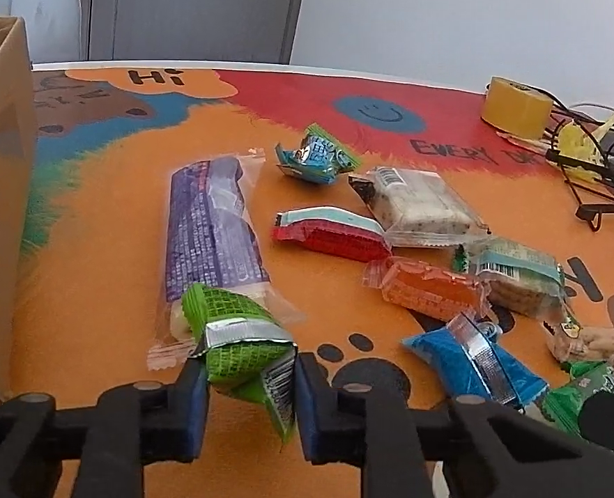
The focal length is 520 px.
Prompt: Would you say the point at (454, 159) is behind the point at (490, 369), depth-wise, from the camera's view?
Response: yep

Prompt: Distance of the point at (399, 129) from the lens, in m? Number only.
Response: 0.473

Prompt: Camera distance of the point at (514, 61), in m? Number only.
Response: 1.018

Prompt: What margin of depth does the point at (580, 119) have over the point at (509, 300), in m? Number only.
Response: 0.473

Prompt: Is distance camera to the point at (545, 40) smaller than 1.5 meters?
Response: yep

